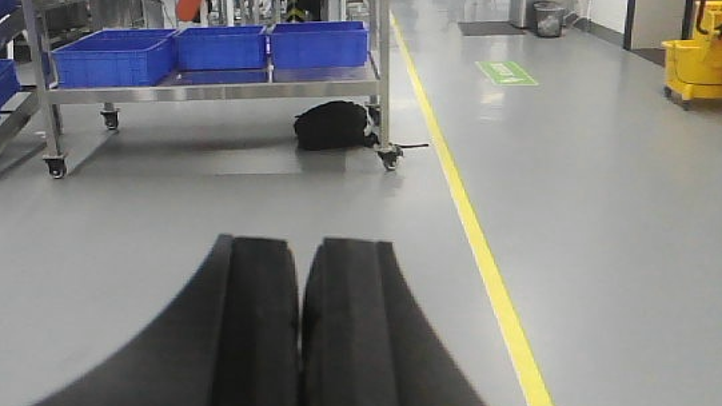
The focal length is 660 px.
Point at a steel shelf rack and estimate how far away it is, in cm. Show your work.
Pixel: (339, 82)
Endpoints: (36, 76), (388, 61)
Size in pixels = sqrt((388 - 36)**2 + (76 - 61)**2) = 352 px
Actual size ~ 139.8 cm
Distance from the camera = focal length * actual size / size in pixels = 660 * 139.8 / 352 = 262.1 cm
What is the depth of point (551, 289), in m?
1.81
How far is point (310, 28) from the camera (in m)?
3.08
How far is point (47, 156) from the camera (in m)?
2.72
